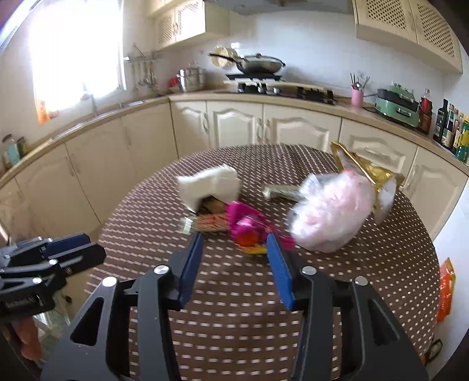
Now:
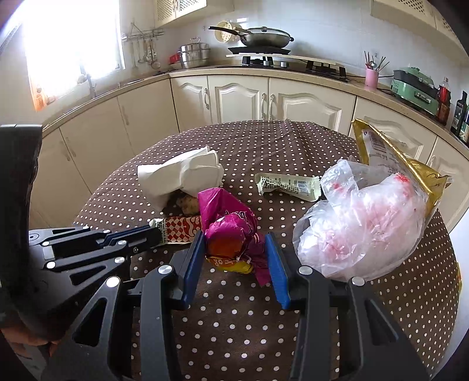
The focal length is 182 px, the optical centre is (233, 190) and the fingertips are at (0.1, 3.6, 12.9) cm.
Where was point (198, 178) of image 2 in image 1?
[225, 187]
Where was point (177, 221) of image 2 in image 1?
[206, 216]
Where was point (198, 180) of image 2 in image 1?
[225, 188]
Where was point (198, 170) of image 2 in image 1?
[225, 180]
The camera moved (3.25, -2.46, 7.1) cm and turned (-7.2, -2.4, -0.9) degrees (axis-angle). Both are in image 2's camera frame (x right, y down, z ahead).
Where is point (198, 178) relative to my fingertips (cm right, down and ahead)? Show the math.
Same point in image 1: (225, 187)
Lens distortion: small
Corrected for the turn = (225, 187) rotated by (7.2, 2.4, 0.9) degrees = (233, 164)
Shift in x = 233 - 198 = 35 px
Pixels from centre = 233 - 233 = 0 px
Depth = (focal length × move right - pixels from centre × move ahead) / shift = (182 × 3.25 - 0 × 7.1) / 35 = (591.5 - 0) / 35 = 591.5 / 35 = 16.9 cm
Right of the camera ≈ -3.4 cm
Down from the camera ≈ -1.1 cm
From the fingertips = (right, down, depth) - fingertips = (-3.4, -1.1, 16.9) - (0.1, 3.6, 12.9) = (-3.5, -4.7, 4.0) cm
Is that point where the fingertips would close? no
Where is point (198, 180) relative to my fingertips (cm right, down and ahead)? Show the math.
Same point in image 1: (225, 188)
Lens distortion: small
Corrected for the turn = (225, 188) rotated by (7.2, 2.4, 0.9) degrees = (233, 165)
Shift in x = 233 - 198 = 35 px
Pixels from centre = 233 - 233 = 0 px
Depth = (focal length × move right - pixels from centre × move ahead) / shift = (182 × 3.25 - 0 × 7.1) / 35 = (591.5 - 0) / 35 = 591.5 / 35 = 16.9 cm
Right of the camera ≈ -3.4 cm
Down from the camera ≈ -1.0 cm
From the fingertips = (right, down, depth) - fingertips = (-3.4, -1.0, 16.9) - (0.1, 3.6, 12.9) = (-3.5, -4.6, 4.0) cm
Is that point where the fingertips would close? no
